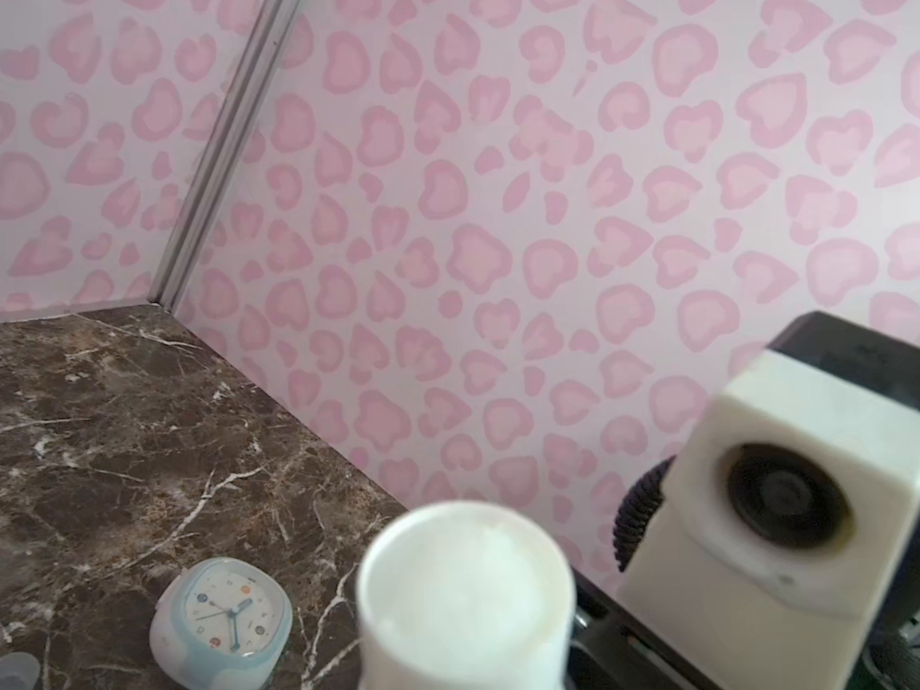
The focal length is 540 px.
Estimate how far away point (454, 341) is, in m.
0.745
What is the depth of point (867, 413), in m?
0.089
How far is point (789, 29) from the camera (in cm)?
58.8
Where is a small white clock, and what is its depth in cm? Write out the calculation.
Pixel: (221, 632)
Edges: (161, 599), (279, 656)
Span in pixels = √((279 − 161)² + (656 − 599)²) = 131 px
Physical span ≈ 9.8 cm
Distance = focal length × physical span ÷ span in pixels = 540 × 9.8 ÷ 131 = 40.4 cm
